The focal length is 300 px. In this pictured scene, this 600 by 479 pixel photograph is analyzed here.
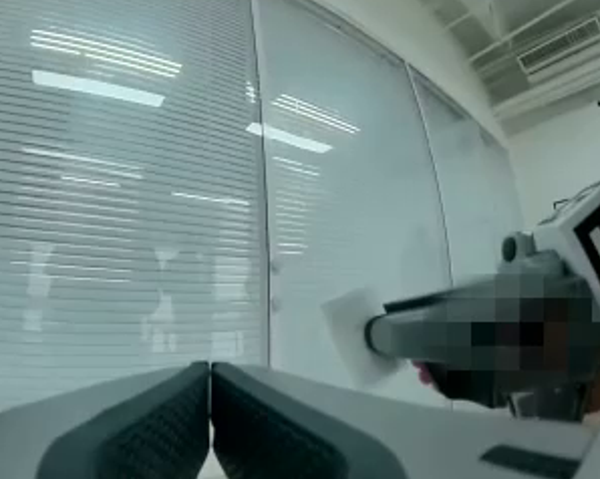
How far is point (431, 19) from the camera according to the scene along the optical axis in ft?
7.86

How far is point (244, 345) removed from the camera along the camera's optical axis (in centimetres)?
70.0

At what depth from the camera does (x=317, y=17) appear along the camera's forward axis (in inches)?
45.57

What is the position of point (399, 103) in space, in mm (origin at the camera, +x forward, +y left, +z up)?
(1449, -514, 648)

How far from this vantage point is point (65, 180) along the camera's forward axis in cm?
47.1

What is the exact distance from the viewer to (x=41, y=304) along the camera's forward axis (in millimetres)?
420

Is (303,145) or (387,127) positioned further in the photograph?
(387,127)

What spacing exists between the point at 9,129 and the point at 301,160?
767 mm

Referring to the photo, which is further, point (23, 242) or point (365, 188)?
point (365, 188)

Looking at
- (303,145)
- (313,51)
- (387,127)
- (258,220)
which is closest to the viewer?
(258,220)

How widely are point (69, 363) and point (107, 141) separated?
0.47 meters

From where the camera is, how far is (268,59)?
2.942 feet

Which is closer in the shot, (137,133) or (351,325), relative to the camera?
(351,325)

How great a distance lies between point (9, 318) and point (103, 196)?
307 mm

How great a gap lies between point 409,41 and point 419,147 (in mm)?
915

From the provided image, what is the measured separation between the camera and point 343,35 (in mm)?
1257

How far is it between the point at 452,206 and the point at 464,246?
0.723 ft

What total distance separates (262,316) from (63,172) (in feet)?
1.85

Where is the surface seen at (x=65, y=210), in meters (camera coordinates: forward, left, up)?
(0.467, 0.446, 0.051)

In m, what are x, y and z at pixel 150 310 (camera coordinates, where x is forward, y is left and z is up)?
(0.561, 0.297, -0.153)

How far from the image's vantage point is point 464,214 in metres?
1.71

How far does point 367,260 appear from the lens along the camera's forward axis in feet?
3.42

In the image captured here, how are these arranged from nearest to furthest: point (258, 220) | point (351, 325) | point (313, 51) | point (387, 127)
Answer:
point (351, 325)
point (258, 220)
point (313, 51)
point (387, 127)
